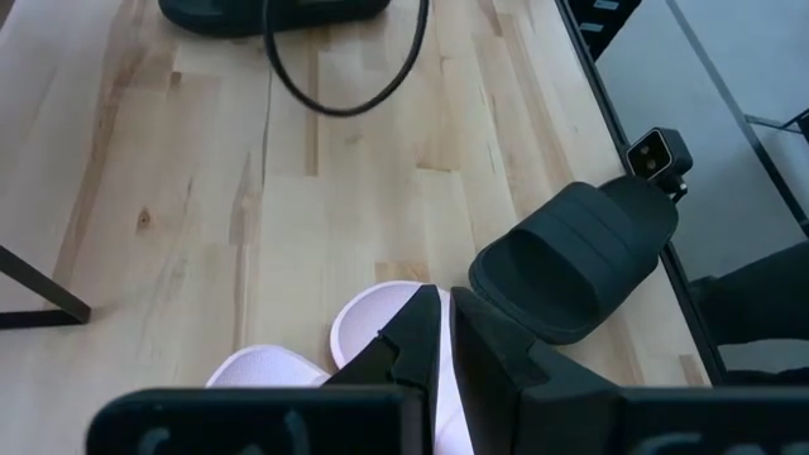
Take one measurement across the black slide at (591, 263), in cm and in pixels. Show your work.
Real size ≈ 8.8 cm
Edge pixels: (538, 210), (626, 298)
Size in the image = √((626 − 538)² + (298 − 210)²) = 124 px
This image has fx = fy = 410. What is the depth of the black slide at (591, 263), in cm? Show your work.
Depth = focal length × real size / size in the image = 410 × 8.8 / 124 = 29.1 cm
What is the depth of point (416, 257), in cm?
33.8
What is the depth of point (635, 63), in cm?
205.2
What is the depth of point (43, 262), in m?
0.276
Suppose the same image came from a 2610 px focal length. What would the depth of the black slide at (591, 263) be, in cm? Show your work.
Depth = focal length × real size / size in the image = 2610 × 8.8 / 124 = 185.2 cm
